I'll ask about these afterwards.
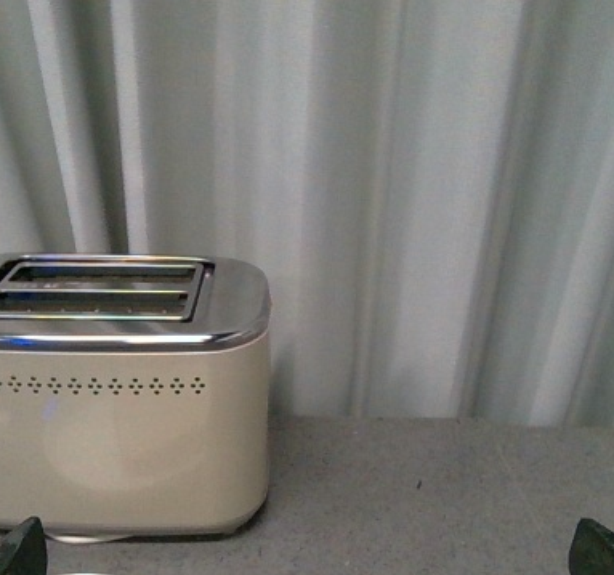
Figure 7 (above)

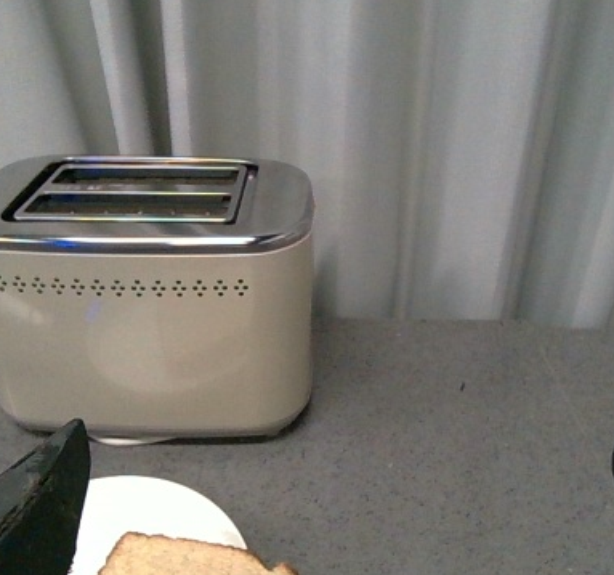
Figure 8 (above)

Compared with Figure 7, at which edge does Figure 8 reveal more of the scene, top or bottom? bottom
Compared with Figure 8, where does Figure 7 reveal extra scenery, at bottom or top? top
